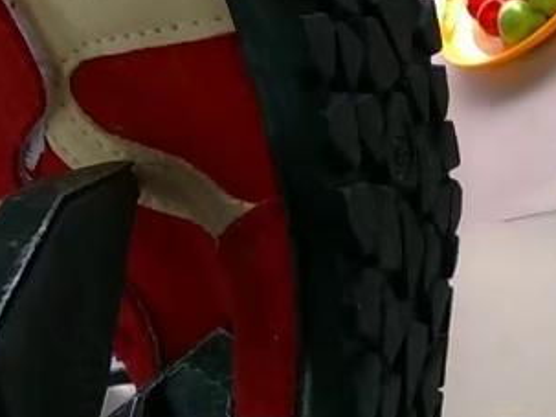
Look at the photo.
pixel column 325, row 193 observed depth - 9.9 cm
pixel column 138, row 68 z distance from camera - 10.7 cm
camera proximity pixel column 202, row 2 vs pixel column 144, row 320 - Pixel column 202, row 2
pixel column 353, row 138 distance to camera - 10.2 cm
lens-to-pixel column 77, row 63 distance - 11.2 cm
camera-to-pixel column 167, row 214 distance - 11.7 cm
